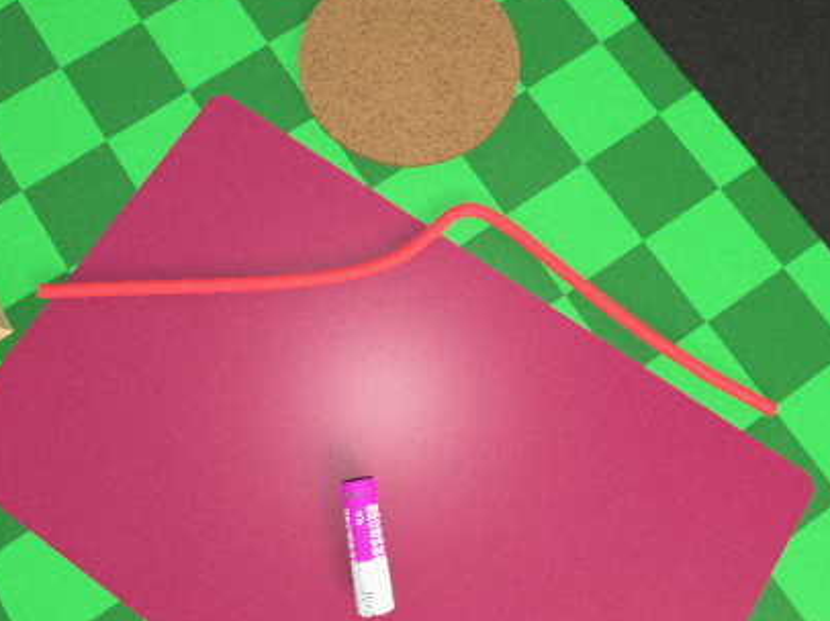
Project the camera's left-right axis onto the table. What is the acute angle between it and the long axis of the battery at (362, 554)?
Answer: 80°
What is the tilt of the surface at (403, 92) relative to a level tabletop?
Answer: 0°
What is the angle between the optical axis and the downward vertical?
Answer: 9°
